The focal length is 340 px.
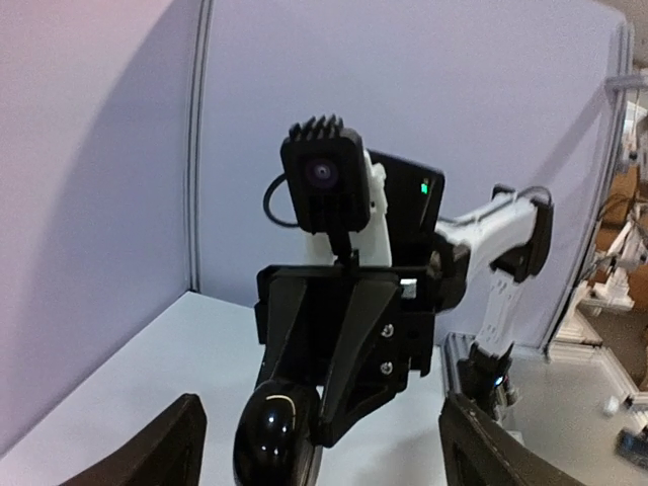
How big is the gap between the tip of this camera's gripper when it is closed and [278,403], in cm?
1.6

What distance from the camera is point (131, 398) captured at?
535mm

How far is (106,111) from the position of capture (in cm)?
52.6

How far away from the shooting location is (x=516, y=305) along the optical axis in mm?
513

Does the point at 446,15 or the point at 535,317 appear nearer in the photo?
the point at 446,15

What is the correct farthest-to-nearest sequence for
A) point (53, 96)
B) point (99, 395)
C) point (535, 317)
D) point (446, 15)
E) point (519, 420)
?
point (535, 317)
point (446, 15)
point (519, 420)
point (99, 395)
point (53, 96)

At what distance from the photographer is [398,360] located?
17.6 cm

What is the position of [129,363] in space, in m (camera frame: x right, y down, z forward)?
(-0.406, 0.266, 0.619)

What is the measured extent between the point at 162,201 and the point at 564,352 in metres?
1.17

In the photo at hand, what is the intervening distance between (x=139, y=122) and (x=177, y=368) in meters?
0.52

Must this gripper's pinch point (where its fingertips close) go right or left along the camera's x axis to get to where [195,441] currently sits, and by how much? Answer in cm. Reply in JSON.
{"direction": "left", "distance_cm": 3.7}

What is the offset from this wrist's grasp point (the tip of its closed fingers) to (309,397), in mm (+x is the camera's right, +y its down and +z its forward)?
(-4, 3, 20)

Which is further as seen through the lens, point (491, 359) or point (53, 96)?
point (491, 359)

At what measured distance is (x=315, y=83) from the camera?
2.414ft

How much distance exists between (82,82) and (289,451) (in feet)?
2.05

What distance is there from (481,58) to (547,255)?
1.504ft

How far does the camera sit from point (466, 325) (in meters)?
0.85

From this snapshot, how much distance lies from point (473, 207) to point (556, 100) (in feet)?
1.08

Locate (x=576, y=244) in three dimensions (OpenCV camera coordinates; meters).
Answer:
(0.645, 0.016, 0.706)

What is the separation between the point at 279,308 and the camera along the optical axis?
16.7cm

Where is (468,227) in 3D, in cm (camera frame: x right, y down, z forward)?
(16.1, -1.2, 35.4)

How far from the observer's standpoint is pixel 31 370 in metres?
0.42

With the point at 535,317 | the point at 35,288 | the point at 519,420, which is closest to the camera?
the point at 35,288

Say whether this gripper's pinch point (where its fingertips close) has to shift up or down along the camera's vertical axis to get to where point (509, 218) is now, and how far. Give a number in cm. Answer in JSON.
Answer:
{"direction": "up", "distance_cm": 7.7}

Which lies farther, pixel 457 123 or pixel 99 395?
pixel 457 123

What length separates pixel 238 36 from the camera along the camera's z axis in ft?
2.40

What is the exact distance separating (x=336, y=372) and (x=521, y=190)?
2.476ft
